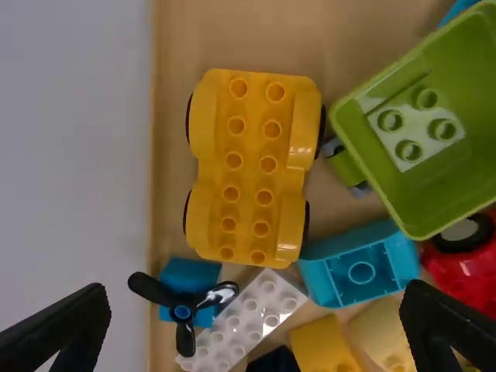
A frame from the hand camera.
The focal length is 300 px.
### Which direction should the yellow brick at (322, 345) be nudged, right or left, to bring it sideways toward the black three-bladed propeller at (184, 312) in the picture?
left

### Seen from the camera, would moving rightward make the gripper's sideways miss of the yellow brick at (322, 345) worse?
no

